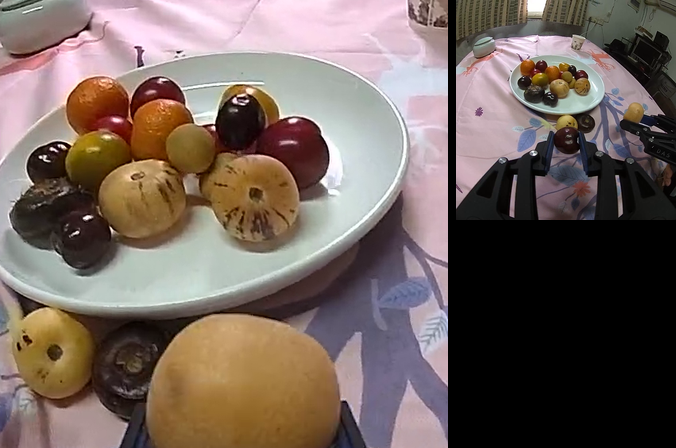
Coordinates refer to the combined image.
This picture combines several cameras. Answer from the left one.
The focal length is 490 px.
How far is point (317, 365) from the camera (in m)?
0.101
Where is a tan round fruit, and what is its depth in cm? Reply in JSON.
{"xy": [243, 404], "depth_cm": 9.1}
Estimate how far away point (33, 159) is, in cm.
29.0
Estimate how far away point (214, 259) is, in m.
0.244
